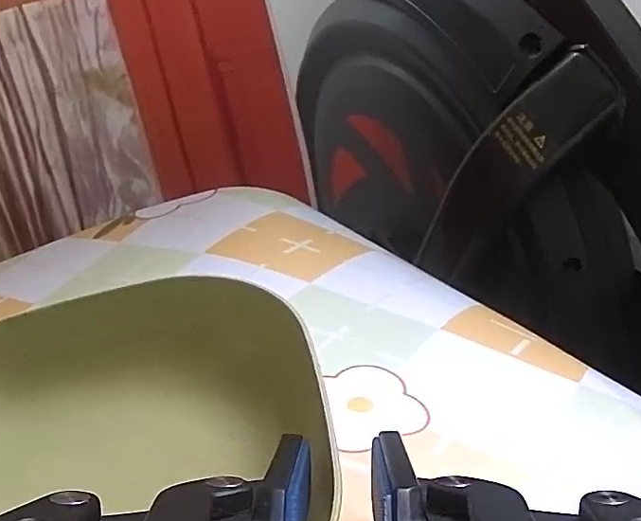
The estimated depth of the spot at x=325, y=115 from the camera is 26.5 in.
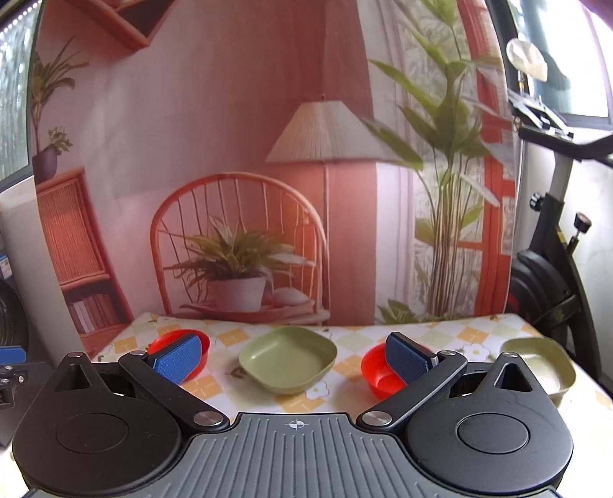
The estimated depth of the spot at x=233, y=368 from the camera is 18.8 in.
